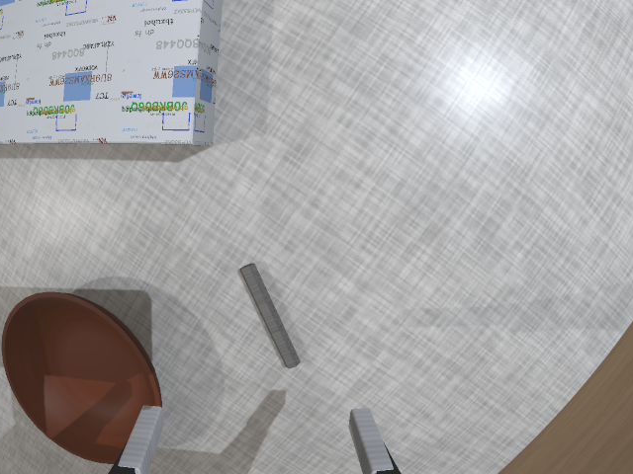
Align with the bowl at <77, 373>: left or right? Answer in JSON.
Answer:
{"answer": "left"}
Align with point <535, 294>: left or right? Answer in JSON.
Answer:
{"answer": "right"}
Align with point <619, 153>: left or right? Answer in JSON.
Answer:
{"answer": "right"}
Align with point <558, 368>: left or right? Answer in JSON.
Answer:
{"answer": "right"}
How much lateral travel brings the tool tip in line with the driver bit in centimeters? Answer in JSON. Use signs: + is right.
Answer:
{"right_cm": 0.7}
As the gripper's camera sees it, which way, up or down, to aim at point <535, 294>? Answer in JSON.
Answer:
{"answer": "up"}
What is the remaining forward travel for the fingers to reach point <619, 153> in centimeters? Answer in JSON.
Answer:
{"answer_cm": 5.4}
